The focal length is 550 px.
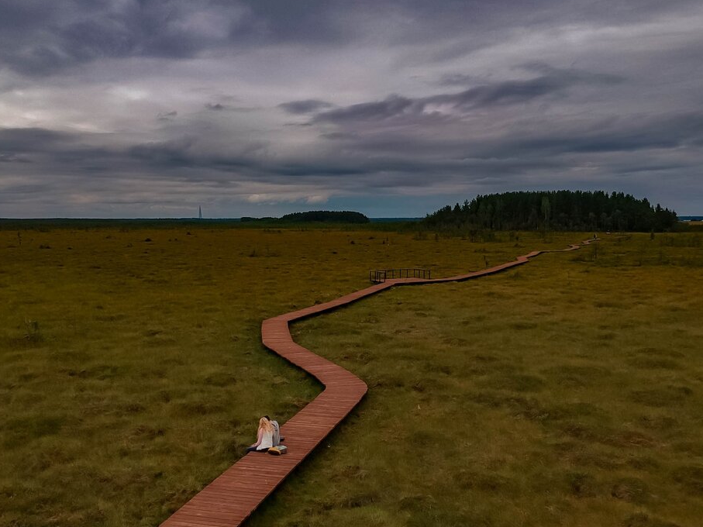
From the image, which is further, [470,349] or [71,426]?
[470,349]

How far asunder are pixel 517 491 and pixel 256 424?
5.68 metres

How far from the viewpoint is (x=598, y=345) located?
726 inches

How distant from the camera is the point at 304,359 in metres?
16.4

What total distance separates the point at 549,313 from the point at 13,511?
2106cm

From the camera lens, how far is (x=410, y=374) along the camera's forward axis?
15312mm

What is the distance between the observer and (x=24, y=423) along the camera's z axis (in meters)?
11.7

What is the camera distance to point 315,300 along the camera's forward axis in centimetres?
2758

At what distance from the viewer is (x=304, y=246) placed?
70.4 m

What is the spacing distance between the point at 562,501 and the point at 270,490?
4.69 meters

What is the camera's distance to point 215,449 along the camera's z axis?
10.6 meters

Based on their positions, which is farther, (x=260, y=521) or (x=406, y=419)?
(x=406, y=419)

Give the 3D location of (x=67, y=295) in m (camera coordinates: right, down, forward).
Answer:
(-14.53, 1.68, 28.03)

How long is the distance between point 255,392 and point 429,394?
4.43 m

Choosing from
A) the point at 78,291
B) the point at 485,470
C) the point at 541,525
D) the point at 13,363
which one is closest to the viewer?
the point at 541,525

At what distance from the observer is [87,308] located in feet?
80.2

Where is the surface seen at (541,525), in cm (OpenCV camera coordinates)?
(282, 389, 801)

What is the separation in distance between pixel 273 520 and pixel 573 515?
460 centimetres

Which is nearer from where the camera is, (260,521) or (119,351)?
(260,521)

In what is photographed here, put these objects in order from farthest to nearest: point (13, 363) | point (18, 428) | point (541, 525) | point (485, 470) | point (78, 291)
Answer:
1. point (78, 291)
2. point (13, 363)
3. point (18, 428)
4. point (485, 470)
5. point (541, 525)

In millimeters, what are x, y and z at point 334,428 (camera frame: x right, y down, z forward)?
(-360, 3487, 11460)

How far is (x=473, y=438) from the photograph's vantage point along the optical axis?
436 inches

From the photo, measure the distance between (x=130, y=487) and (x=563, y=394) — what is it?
10.1m
